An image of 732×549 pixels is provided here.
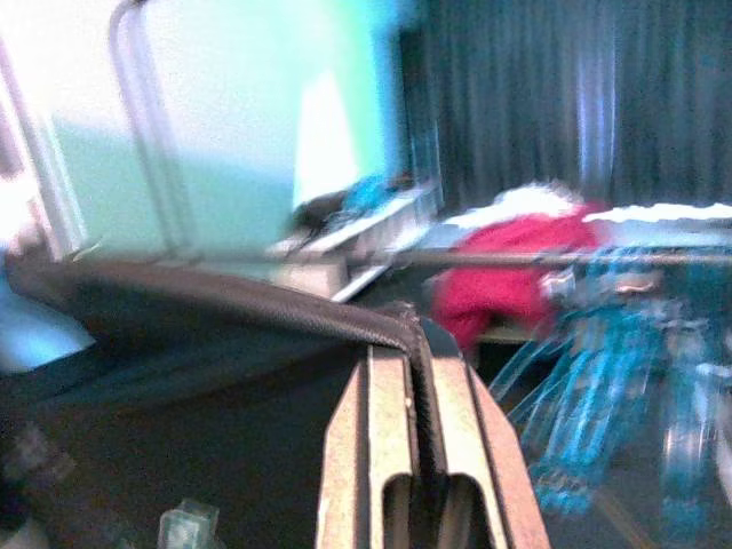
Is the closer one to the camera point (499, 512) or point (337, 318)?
point (499, 512)

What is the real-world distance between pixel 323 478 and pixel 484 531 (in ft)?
0.08

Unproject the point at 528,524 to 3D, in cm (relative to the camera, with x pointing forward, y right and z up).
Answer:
(6.5, 2.3, -3.6)

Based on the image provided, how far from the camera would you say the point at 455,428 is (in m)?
0.07

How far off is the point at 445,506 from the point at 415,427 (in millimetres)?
13

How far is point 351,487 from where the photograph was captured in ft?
0.23

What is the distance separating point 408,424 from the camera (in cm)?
7.4

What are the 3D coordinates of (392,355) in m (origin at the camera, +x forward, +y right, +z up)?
(0.087, 0.005, -0.016)

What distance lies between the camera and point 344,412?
0.266 ft

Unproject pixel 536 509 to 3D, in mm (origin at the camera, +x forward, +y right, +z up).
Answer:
(67, 25, -35)

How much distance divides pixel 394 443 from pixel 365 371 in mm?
16

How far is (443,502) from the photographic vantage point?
7.3 centimetres

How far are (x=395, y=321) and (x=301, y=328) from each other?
2.2cm

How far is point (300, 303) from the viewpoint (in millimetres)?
107

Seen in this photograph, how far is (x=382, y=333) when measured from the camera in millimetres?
95

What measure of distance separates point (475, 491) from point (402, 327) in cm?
3.5

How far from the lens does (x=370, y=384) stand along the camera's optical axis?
0.268 feet

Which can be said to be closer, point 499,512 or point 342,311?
point 499,512

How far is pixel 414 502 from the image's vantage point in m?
0.08
